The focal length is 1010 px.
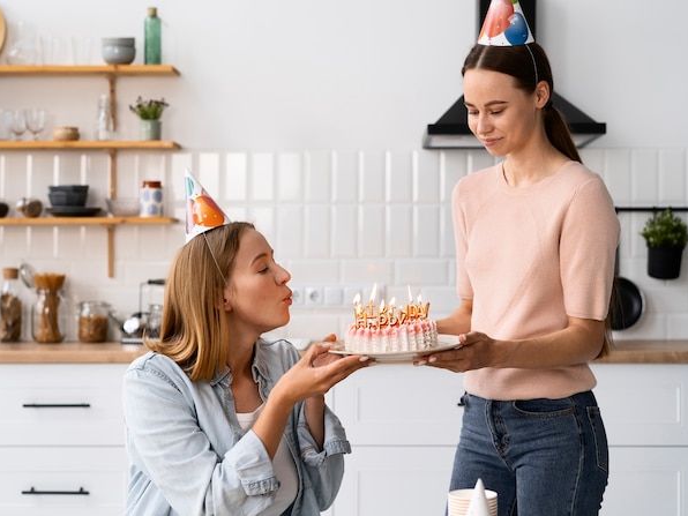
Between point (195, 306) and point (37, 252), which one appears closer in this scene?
point (195, 306)

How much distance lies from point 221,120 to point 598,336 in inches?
98.0

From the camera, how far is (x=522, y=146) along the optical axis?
1.98 meters

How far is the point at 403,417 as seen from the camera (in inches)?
136

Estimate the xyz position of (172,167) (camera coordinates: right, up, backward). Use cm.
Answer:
(-69, 36, -408)

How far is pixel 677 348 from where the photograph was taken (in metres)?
3.62

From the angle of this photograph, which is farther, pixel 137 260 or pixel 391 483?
pixel 137 260

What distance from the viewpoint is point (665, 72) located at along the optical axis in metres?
4.07

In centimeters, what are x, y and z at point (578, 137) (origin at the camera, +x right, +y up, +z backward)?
(89, 46, -384)

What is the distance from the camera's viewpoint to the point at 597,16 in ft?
13.3

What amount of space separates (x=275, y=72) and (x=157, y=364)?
2.51 metres

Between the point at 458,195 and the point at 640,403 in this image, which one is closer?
the point at 458,195

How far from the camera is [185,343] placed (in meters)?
1.80

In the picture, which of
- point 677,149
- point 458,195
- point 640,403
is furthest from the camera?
point 677,149

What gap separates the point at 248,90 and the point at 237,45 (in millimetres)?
189

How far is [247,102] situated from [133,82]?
47 centimetres

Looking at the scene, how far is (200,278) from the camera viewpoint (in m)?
1.82

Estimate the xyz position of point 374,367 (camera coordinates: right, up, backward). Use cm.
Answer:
(10, -37, -345)

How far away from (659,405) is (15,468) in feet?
7.26

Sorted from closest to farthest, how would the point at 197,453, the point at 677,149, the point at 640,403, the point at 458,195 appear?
1. the point at 197,453
2. the point at 458,195
3. the point at 640,403
4. the point at 677,149

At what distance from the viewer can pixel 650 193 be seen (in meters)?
4.06

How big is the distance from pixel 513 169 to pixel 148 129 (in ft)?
7.37

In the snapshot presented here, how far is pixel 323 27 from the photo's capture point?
4.08 metres
